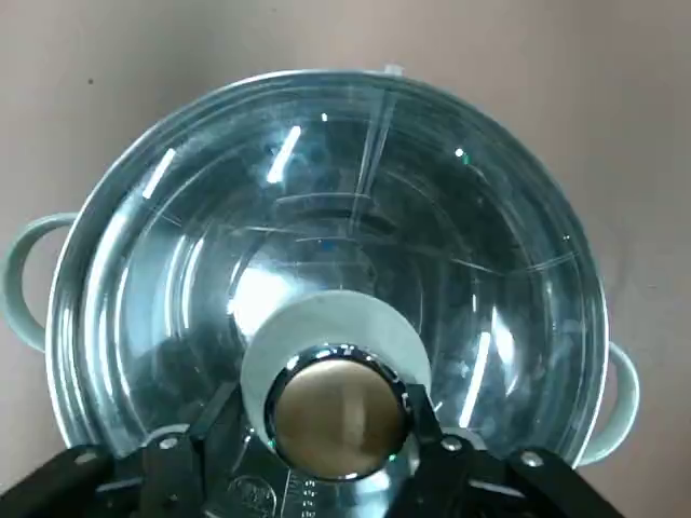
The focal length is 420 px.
Input: Determine the physical width of the round metal knob. Report lengths in cm. Number only.
Output: 4.0
Input: Estimate the distance between the camera and the round metal knob. Report lengths in cm. Number only.
Output: 13.0
Input: Find the distance between the lid at column 292, row 186 and the camera. Report lengths in cm. Number only.
Output: 22.4
Input: Now find how far the lid at column 292, row 186 is from the round metal knob at column 339, row 423. Report lengths in cm. Number only.
Output: 13.4
